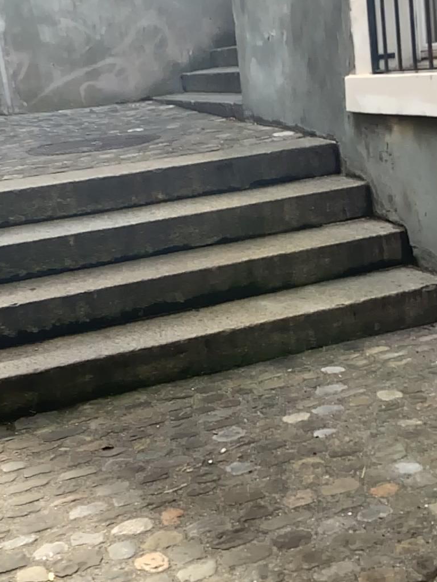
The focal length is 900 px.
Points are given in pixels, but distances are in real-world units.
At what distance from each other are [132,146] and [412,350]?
1.93 meters

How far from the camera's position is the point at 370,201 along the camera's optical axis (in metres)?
3.92

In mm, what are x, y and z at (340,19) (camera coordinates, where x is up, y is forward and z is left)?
(1173, 3811, -526)

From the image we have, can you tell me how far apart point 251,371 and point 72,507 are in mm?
947

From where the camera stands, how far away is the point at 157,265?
3.53 meters

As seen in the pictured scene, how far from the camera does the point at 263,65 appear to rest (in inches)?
189

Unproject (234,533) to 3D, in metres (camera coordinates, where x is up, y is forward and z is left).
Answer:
(-0.56, 2.11, -0.04)

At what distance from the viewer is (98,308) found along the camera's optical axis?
3348 mm

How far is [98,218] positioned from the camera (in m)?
3.69

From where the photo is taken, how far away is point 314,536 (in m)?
2.04

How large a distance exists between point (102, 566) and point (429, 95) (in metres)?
1.93

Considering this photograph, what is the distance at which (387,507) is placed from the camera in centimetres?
212

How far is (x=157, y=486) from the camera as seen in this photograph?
7.83ft

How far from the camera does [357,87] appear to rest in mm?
3541

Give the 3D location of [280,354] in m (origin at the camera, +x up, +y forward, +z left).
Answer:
(-0.23, 3.23, -0.22)
